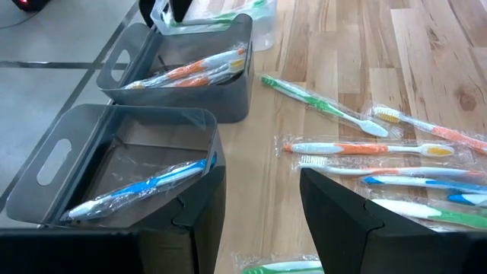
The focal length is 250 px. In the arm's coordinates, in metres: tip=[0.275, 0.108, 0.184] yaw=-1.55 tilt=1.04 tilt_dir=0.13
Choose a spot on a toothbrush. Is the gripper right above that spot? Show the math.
Toothbrush: at (281, 86)
Spot straight below the gripper: (290, 267)
Error right in the image ≈ 0.017 m (measured parallel to the ground, though from here the point appears left of the landing spot)
Error up in the image ≈ 0.241 m
Image right, in the arm's axes = (cos(yaw), sin(yaw)) = (cos(-1.55), sin(-1.55)) = (0.021, -1.000)
Image up, in the arm's axes = (-sin(yaw), cos(yaw)) = (1.000, 0.021)
Move = error right · image right + error up · image up = 0.017 · (0.021, -1.000) + 0.241 · (1.000, 0.021) = (0.241, -0.012) m
New position = tip + move = (0.275, 0.108) + (0.241, -0.012) = (0.516, 0.096) m
Distance to move = √(0.241² + (-0.012)²) = 0.241 m
Lined up (within 0.02 m)? 0.241 ≥ 0.02, so no
